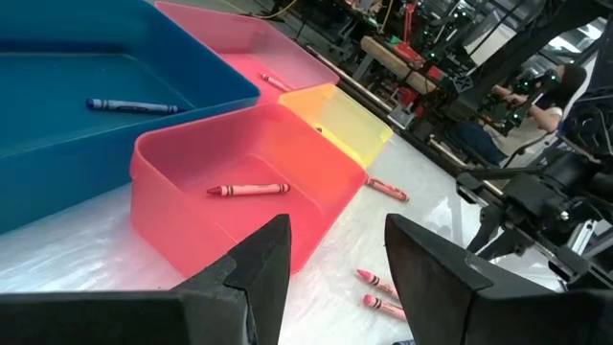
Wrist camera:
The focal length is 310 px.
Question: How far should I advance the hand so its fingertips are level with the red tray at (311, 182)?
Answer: 229 millimeters

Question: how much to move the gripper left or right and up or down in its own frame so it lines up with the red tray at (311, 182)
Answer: 8 millimeters to the left, 70 millimeters down

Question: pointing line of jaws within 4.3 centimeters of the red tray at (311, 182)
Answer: no

